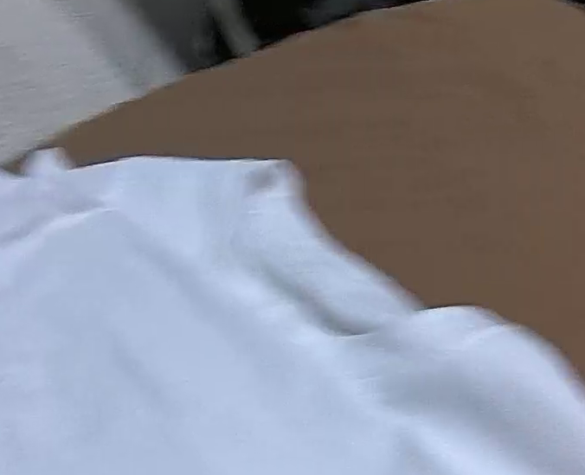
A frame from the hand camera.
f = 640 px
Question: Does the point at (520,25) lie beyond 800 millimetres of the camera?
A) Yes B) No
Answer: B

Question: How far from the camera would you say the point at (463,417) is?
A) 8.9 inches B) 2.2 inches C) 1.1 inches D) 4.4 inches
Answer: A

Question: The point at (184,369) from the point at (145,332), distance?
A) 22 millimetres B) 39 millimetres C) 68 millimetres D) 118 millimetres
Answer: B

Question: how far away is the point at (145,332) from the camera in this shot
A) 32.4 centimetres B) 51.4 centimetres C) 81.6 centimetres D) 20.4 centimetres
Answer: A

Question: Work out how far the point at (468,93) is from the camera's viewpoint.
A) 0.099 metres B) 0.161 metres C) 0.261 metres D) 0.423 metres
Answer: D

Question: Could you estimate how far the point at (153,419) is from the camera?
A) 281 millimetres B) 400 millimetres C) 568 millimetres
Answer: A

